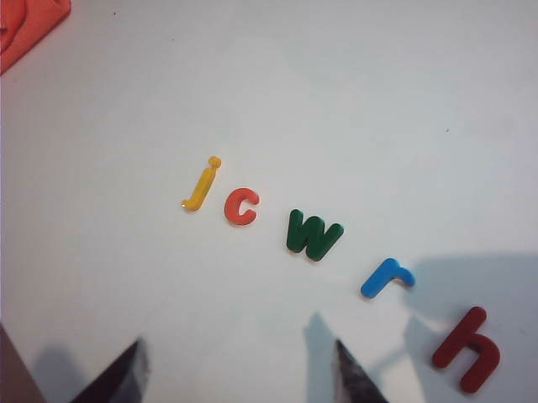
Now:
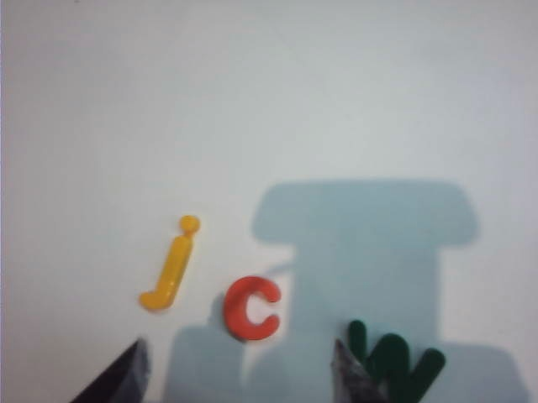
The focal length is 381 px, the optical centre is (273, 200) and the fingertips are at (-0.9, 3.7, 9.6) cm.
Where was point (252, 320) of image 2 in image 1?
[239, 213]
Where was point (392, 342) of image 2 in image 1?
[313, 220]
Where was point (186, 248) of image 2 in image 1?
[210, 174]
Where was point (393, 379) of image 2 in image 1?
[309, 242]
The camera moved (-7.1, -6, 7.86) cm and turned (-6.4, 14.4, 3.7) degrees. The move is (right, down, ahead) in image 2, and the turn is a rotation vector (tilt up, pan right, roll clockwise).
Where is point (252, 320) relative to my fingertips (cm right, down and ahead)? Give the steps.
Same point in image 1: (239, 213)
Lens distortion: small
Corrected for the turn = (239, 213) rotated by (6.4, -14.4, -3.7) degrees = (137, 175)
Shift in y = 175 - 320 = -145 px
Pixels from centre = 175 - 200 = -25 px
Depth = (focal length * move down - pixels from centre * move ahead) / shift = (381 * (-6) - (-25) * 7.86) / (-145) = (-2286 - (-196.5)) / (-145) = -2089.5 / (-145) = 14.4 cm
Right of the camera = (x - centre x) * depth / focal length = (252 - 273) * 14.4 / 381 = -0.8 cm
Down from the camera = (y - centre y) * depth / focal length = (320 - 200) * 14.4 / 381 = 4.5 cm
From the fingertips = (right, down, depth) - fingertips = (-0.8, 4.5, 14.4) - (-0.9, 3.7, 9.6) = (0.1, 0.8, 4.8) cm
Would the fingertips close on that exact spot? no
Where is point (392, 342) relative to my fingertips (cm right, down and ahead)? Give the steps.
Same point in image 1: (313, 220)
Lens distortion: small
Corrected for the turn = (313, 220) rotated by (6.4, -14.4, -3.7) degrees = (216, 178)
Shift in x = 216 - 392 = -176 px
Pixels from centre = 216 - 273 = -57 px
Depth = (focal length * move right - pixels from centre * move ahead) / shift = (381 * (-7.1) - (-57) * 7.86) / (-176) = (-2705.1 - (-448.02)) / (-176) = -2257.08 / (-176) = 12.8 cm
Right of the camera = (x - centre x) * depth / focal length = (392 - 273) * 12.8 / 381 = 4.0 cm
Down from the camera = (y - centre y) * depth / focal length = (342 - 200) * 12.8 / 381 = 4.8 cm
From the fingertips = (right, down, depth) - fingertips = (4.0, 4.8, 12.8) - (-0.9, 3.7, 9.6) = (4.9, 1.1, 3.2) cm
Would the fingertips close on that exact spot? no
